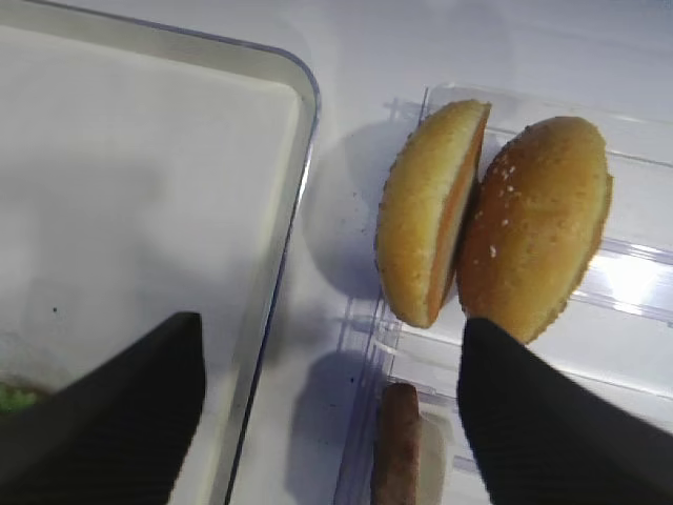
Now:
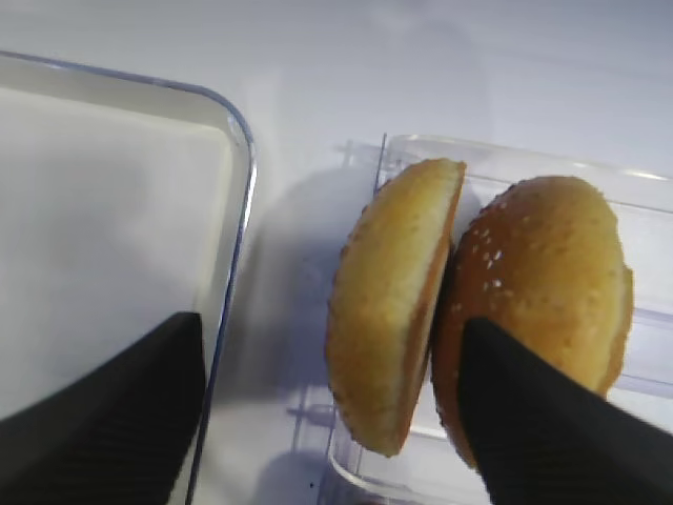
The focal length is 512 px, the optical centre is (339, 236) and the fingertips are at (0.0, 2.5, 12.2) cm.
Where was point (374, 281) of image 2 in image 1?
[417, 177]
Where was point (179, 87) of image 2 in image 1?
[262, 49]
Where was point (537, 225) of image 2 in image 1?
[544, 144]
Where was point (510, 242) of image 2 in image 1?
[522, 159]
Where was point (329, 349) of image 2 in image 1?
[378, 236]
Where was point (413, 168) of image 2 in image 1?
[450, 104]
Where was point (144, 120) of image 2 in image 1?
[228, 78]
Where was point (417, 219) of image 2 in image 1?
[452, 134]
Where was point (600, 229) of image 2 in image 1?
[591, 146]
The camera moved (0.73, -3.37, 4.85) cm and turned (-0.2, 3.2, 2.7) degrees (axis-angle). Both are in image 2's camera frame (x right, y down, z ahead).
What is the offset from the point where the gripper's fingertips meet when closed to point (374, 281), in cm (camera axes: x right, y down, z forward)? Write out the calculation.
Same point in image 1: (417, 177)
Lens distortion: small
With the camera's turn undone = (417, 177) rotated by (0.2, -3.2, -2.7) degrees = (385, 173)
Parallax in y = 173 - 281 = -108 px
Pixels from centre = 173 - 236 = -63 px
Depth = (focal length * move down - pixels from centre * move ahead) / parallax = (512 * (-3.37) - (-63) * 4.85) / (-108) = (-1725.44 - (-305.55)) / (-108) = -1419.89 / (-108) = 13.1 cm
Right of the camera = (x - centre x) * depth / focal length = (374 - 339) * 13.1 / 512 = 0.9 cm
Down from the camera = (y - centre y) * depth / focal length = (281 - 236) * 13.1 / 512 = 1.2 cm
Offset = (right, down, depth) - fingertips = (0.9, 1.2, 13.1) - (0.0, 2.5, 12.2) = (0.9, -1.3, 0.9) cm
Would closing now pinch that exact spot? maybe
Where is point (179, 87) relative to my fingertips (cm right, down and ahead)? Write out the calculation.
Same point in image 1: (262, 49)
Lens distortion: small
With the camera's turn undone = (262, 49) rotated by (0.2, -3.2, -2.7) degrees = (223, 50)
Parallax in x = 223 - 179 = 44 px
Pixels from centre = 223 - 339 = -116 px
Depth = (focal length * move right - pixels from centre * move ahead) / parallax = (512 * 0.73 - (-116) * 4.85) / 44 = (373.76 - (-562.6)) / 44 = 936.36 / 44 = 21.3 cm
Right of the camera = (x - centre x) * depth / focal length = (179 - 339) * 21.3 / 512 = -6.7 cm
Down from the camera = (y - centre y) * depth / focal length = (87 - 236) * 21.3 / 512 = -6.2 cm
Offset = (right, down, depth) - fingertips = (-6.7, -6.2, 21.3) - (0.0, 2.5, 12.2) = (-6.7, -8.7, 9.1) cm
Would closing now pinch that exact spot? no
